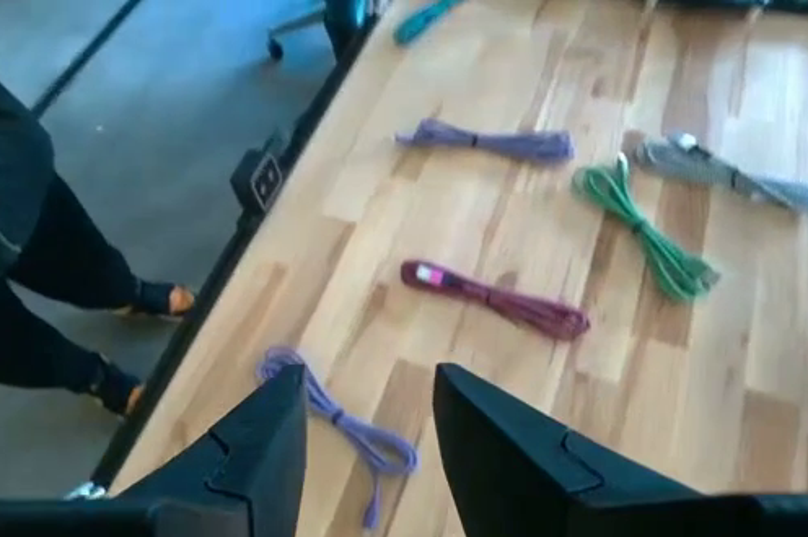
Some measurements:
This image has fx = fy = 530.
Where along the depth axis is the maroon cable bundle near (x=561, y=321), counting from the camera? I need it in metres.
Depth: 0.452 m.
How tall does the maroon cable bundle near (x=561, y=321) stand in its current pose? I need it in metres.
I'd say 0.018 m.
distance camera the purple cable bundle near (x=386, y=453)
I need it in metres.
Maybe 0.430 m.
